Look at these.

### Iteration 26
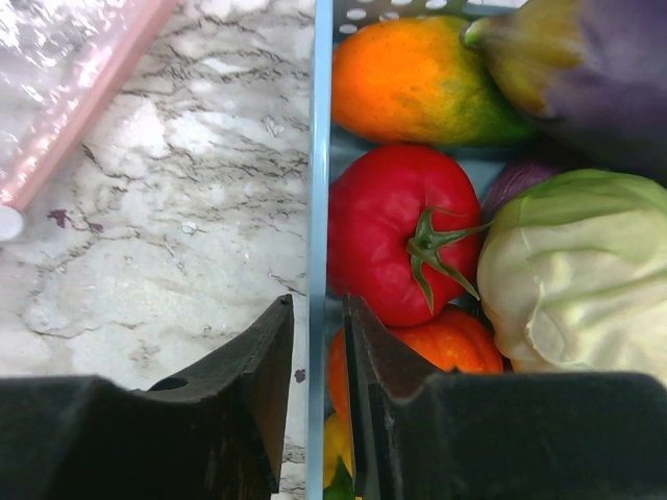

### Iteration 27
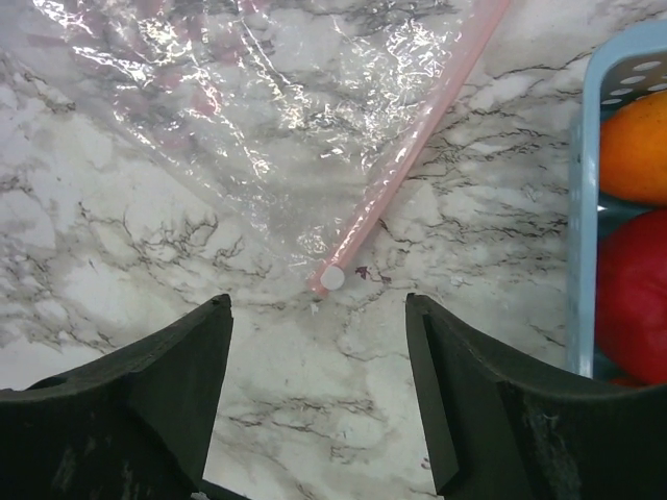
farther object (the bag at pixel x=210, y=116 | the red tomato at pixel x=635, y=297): bag
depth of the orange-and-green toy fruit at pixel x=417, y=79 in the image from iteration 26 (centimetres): 15.7
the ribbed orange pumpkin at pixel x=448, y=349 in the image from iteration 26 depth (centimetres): 17.2
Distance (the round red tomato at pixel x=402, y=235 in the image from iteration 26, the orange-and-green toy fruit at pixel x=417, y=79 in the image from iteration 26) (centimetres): 6.1
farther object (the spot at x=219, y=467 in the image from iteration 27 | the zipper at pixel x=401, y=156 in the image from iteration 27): spot at x=219, y=467 in the image from iteration 27
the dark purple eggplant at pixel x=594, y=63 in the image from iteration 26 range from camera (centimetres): 12.5
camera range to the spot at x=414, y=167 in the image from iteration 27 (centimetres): 26.0
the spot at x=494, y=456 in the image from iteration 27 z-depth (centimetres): 7.3
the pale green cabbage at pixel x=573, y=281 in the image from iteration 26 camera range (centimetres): 13.3
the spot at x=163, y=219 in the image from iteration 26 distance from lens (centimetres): 21.0
